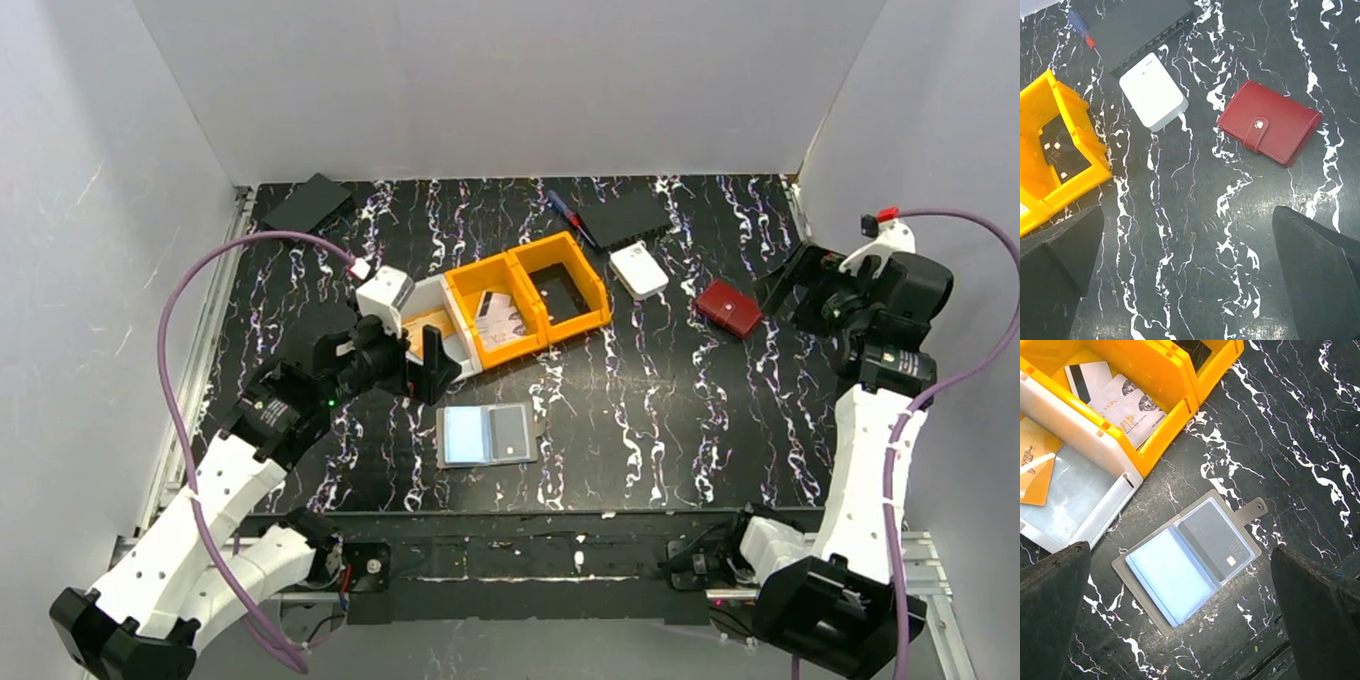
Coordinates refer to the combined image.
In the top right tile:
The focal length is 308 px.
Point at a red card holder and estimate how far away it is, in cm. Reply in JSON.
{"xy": [1269, 122], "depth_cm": 37.0}
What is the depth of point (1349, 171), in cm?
35.0
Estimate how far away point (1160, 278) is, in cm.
40.4
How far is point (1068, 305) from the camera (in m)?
0.11
